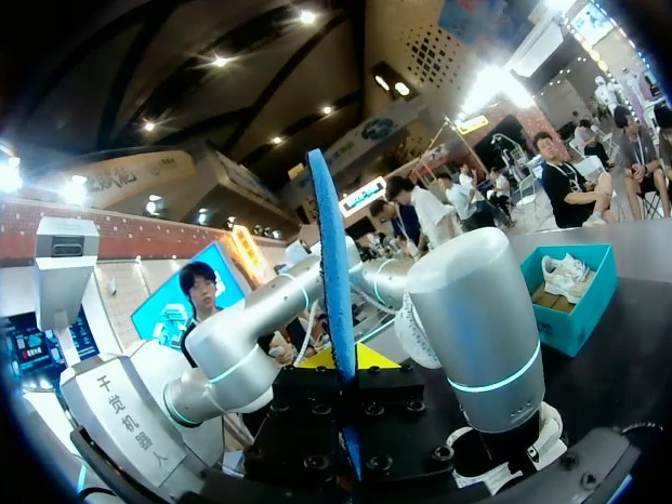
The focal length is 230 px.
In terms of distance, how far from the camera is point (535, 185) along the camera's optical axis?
8.682ft

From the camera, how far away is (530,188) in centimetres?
269.1

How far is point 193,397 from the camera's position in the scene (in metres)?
0.30

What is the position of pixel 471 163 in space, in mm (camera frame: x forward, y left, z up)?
(5124, -3667, 2476)

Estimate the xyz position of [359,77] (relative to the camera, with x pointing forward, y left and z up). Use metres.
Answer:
(4.806, -0.560, 4.741)

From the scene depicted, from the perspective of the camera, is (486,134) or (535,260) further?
(486,134)

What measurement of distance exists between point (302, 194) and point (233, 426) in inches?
256.00

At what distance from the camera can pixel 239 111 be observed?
12.760 feet

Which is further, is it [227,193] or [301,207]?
[301,207]

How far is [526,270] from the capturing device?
61.5 centimetres

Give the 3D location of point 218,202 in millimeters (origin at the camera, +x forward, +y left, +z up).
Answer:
(4295, 2504, 1054)

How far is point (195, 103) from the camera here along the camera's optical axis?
2.87 meters

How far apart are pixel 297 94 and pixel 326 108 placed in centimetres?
119.0

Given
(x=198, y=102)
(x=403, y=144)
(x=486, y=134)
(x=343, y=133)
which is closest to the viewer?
(x=198, y=102)

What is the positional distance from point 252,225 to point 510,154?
7.20 metres

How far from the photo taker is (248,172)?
562.0cm

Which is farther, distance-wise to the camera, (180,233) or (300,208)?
(300,208)

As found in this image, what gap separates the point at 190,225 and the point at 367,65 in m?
5.85

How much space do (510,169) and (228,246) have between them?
6.98 meters

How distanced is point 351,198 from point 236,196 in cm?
358.6

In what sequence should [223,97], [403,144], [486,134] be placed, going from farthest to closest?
[403,144], [486,134], [223,97]

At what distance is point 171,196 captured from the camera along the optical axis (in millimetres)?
3236

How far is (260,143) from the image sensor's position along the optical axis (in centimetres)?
512.4
